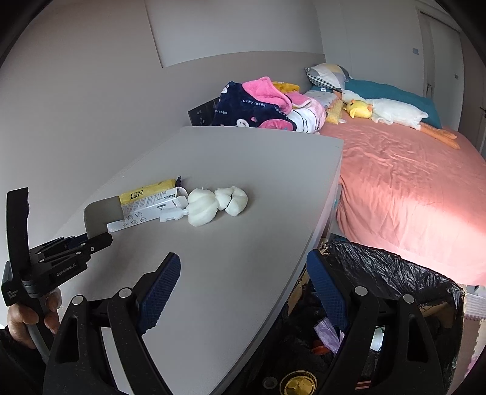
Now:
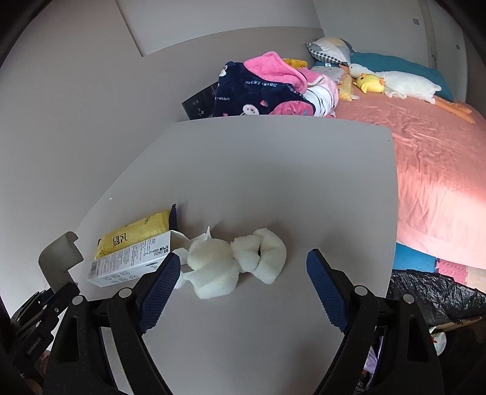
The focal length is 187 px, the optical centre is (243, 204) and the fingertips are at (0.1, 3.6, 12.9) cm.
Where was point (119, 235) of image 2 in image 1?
[136, 192]
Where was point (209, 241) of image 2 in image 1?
[202, 189]
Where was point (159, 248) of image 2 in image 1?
[168, 195]
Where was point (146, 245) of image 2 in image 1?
[158, 195]
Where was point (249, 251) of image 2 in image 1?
[225, 194]
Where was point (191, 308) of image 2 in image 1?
[184, 232]
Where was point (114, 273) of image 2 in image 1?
[130, 214]
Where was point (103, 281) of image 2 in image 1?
[118, 225]
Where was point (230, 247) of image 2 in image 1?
[214, 193]
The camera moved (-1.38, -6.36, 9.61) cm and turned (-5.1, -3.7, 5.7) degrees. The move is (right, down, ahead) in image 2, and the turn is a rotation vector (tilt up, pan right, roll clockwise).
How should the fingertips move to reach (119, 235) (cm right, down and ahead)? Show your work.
In image 1: (136, 192)
Lens distortion: too large to triangulate
Depth by eye ~ 17.9 cm
Right of the camera ~ -14.3 cm
Down from the camera ~ 3.6 cm
Offset = (right, down, depth) - fingertips = (-14.3, 3.6, 17.9) - (0.1, 3.6, 12.9) = (-14.4, 0.0, 5.0) cm
Would closing now pinch that exact spot? no
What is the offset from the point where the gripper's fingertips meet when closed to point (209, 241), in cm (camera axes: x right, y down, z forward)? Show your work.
In image 1: (202, 189)
Lens distortion: small
Corrected for the turn = (202, 189) rotated by (5.1, 3.7, -5.7) degrees = (212, 176)
Parallax in y = 176 - 241 = -65 px
Pixels from centre = 176 - 204 = -28 px
Depth = (focal length * move down - pixels from centre * move ahead) / parallax = (187 * (-6.36) - (-28) * 9.61) / (-65) = (-1189.32 - (-269.08)) / (-65) = -920.24 / (-65) = 14.2 cm
Right of the camera = (x - centre x) * depth / focal length = (209 - 243) * 14.2 / 187 = -2.6 cm
Down from the camera = (y - centre y) * depth / focal length = (241 - 204) * 14.2 / 187 = 2.8 cm
Offset = (right, down, depth) - fingertips = (-2.6, 2.8, 14.2) - (0.1, 3.6, 12.9) = (-2.7, -0.8, 1.3) cm
Would closing now pinch that exact spot? maybe
